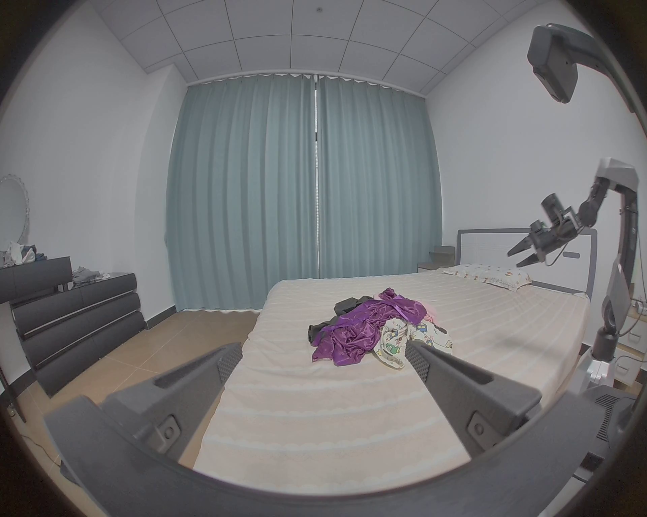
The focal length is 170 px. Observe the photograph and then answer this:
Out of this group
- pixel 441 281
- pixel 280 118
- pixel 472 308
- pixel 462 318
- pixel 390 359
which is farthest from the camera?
pixel 280 118

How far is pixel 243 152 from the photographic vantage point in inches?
62.34

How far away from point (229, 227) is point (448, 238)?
2548 millimetres

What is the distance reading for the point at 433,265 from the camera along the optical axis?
192.6 centimetres

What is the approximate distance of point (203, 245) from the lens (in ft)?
5.388

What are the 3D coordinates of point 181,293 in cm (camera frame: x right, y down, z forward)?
(-161.7, 40.5, 164.8)

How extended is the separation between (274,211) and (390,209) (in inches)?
49.93

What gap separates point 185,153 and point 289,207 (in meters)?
1.422

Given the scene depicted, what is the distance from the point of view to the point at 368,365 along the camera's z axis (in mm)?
418

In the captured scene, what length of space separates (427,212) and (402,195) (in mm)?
414

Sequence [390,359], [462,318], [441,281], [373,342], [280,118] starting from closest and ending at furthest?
[390,359], [373,342], [462,318], [441,281], [280,118]

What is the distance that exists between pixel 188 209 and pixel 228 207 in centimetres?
48.8

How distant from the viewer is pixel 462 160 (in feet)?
4.869

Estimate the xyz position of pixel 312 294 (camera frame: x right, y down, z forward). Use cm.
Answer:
(-6.2, 22.5, 107.0)

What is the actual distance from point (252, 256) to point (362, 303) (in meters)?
1.367

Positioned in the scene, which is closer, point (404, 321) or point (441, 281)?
point (404, 321)

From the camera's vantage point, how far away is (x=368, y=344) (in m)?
0.467

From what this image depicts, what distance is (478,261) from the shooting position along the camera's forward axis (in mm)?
1415

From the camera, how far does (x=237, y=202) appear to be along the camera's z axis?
1.642 meters

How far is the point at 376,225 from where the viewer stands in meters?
1.851

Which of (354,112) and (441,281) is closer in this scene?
(441,281)

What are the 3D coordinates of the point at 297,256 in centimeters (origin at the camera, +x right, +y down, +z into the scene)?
(-25.3, -1.9, 175.1)
